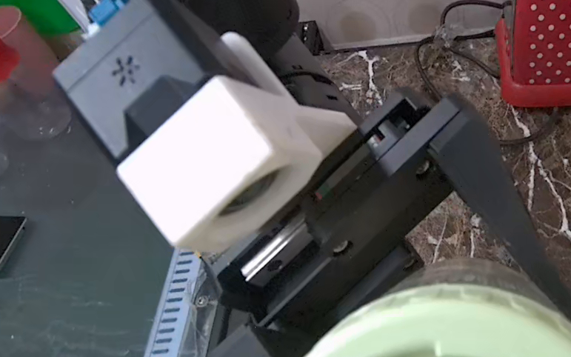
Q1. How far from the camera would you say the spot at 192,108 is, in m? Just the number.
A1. 0.115

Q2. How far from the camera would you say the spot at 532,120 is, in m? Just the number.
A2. 0.586

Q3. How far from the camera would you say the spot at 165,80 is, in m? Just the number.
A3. 0.118

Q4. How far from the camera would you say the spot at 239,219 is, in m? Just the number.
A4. 0.127

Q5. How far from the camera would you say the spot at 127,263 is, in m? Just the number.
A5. 0.684

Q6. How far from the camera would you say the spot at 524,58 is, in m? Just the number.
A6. 0.547

